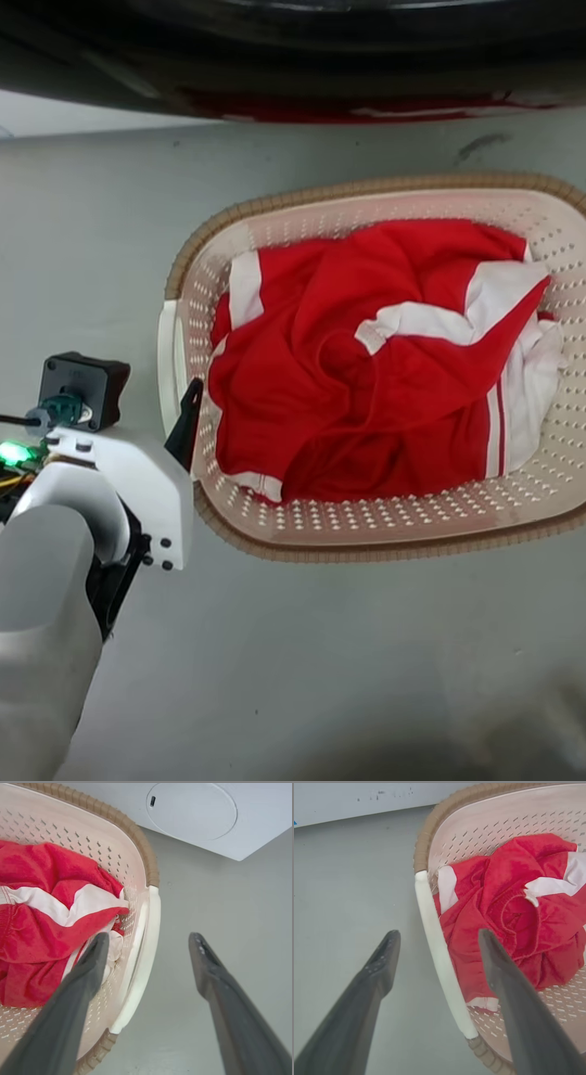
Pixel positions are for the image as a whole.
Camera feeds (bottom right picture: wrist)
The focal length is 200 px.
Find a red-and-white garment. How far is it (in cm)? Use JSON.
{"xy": [531, 916], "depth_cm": 25.4}
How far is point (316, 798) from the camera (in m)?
0.237
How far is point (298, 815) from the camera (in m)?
0.253
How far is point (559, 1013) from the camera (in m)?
0.226
